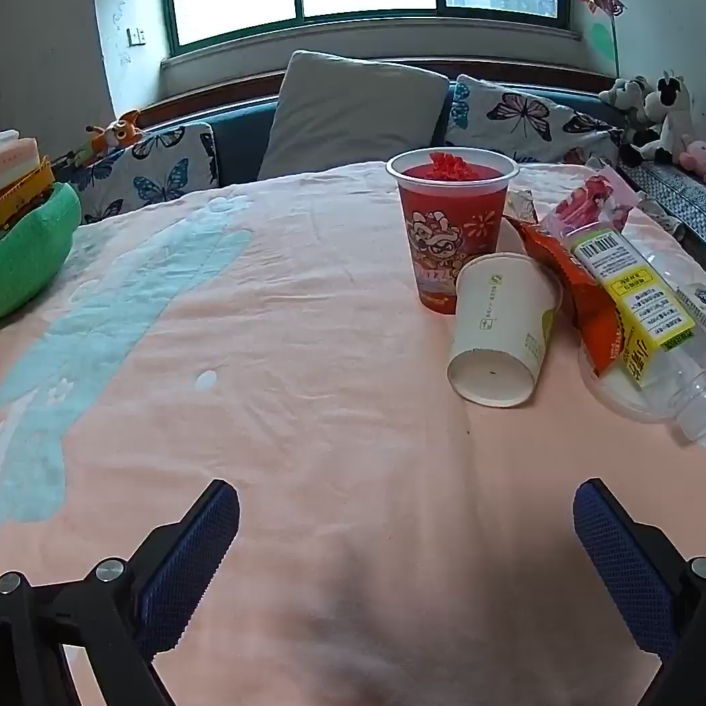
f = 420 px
Is the orange snack wrapper the wrong answer to 'which is more to the right in this image, the orange snack wrapper or the red cup at (x=454, y=220)?' No.
For the quickest grab of the orange snack wrapper, should the gripper parked at the left or right edge of the picture be used? Right.
If you kept only the pixel columns with index above width / 2, would the white paper cup at (x=505, y=299) still be visible? Yes.
A scan reads the image's pixels row by row starting from the bottom. Which does it reach first, the red cup at (x=454, y=220) or the orange snack wrapper? The orange snack wrapper.
